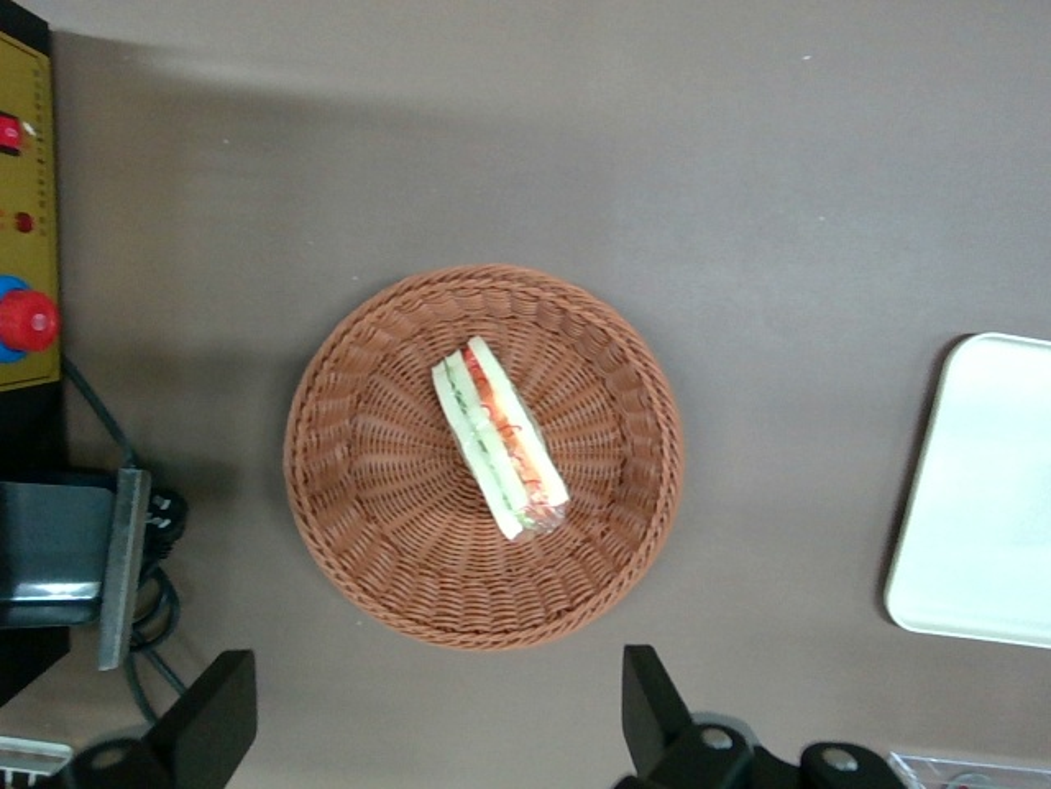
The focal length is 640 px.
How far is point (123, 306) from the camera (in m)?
0.495
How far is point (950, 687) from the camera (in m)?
0.580
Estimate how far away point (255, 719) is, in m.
0.145
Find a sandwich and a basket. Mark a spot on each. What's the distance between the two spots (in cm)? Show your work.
Sandwich: pixel (496, 436), depth ≈ 42.0 cm
Basket: pixel (378, 525), depth ≈ 51.8 cm
Gap across the image ≈ 12.8 cm
Depth gap = 51.8 - 42.0 = 9.8 cm
Distance = √(gap across the image² + depth gap²) = √(12.8² + 9.8²) = 16.1 cm
